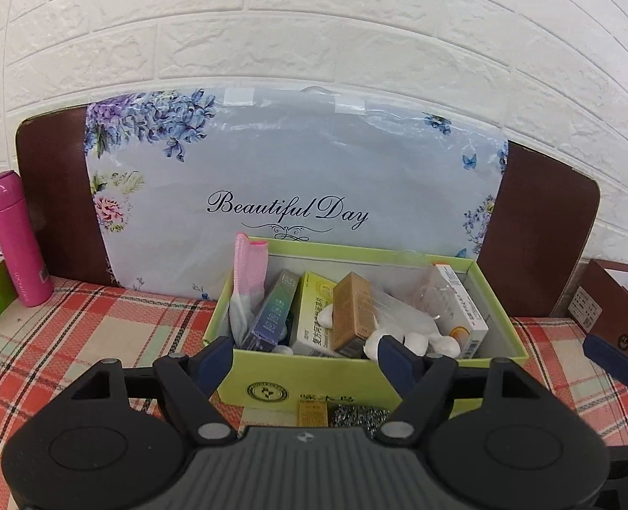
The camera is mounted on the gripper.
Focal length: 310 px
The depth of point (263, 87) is 28 centimetres.
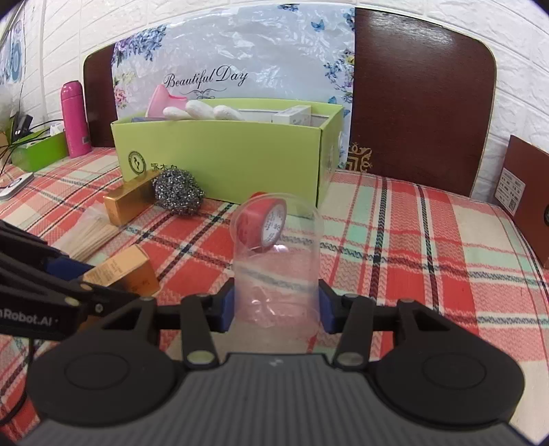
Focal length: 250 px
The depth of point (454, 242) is 21 centimetres.
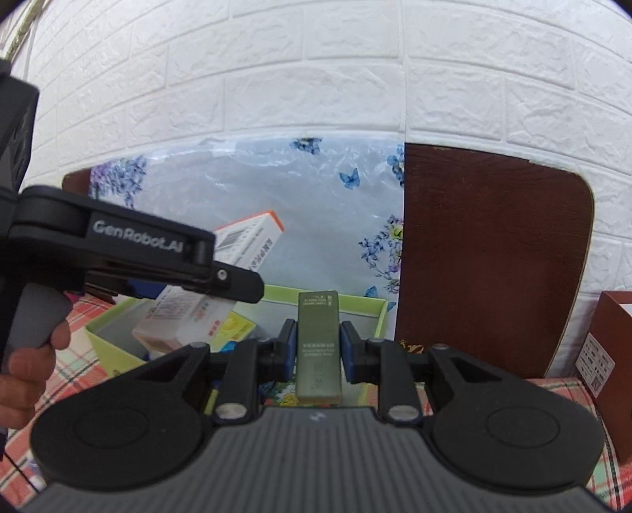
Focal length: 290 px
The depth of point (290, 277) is 32 centimetres.
